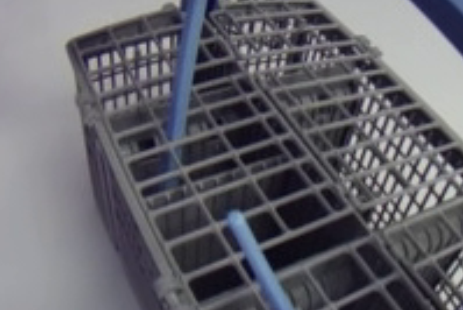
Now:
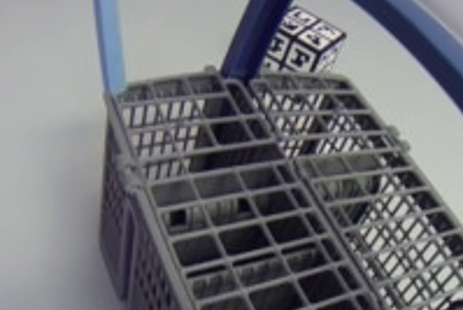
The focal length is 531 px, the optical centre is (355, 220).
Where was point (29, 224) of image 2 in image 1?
[22, 205]
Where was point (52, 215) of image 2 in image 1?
[44, 193]
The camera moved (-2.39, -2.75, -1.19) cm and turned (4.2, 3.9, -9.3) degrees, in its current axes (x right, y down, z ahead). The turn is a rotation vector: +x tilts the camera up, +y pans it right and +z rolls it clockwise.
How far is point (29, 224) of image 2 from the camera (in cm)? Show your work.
In image 1: (22, 205)
Lens distortion: too large to triangulate
Estimated depth ≈ 29.2 cm
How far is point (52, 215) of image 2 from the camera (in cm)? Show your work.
In image 1: (44, 193)
Lens distortion: too large to triangulate
Estimated depth ≈ 30.4 cm
